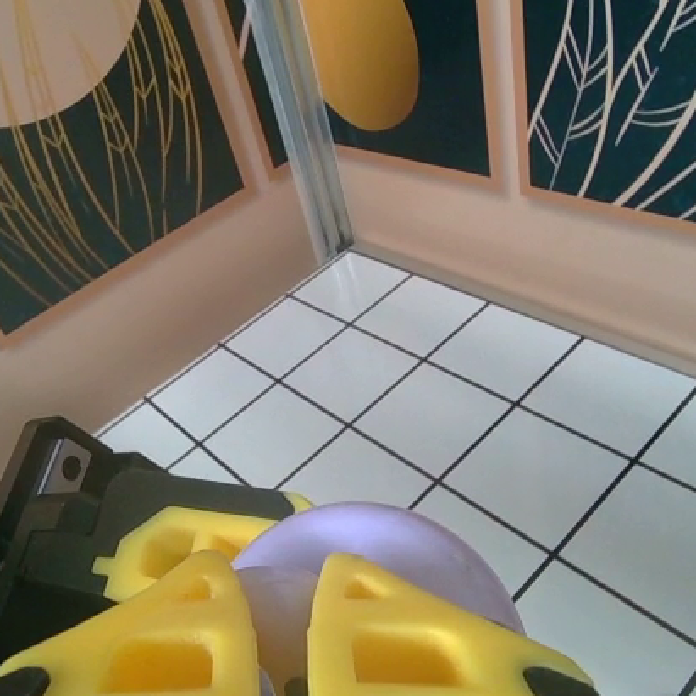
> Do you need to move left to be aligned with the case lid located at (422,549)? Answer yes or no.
no
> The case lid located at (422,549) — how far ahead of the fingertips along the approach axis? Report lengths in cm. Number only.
0.7
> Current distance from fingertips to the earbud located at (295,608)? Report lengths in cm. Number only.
0.4
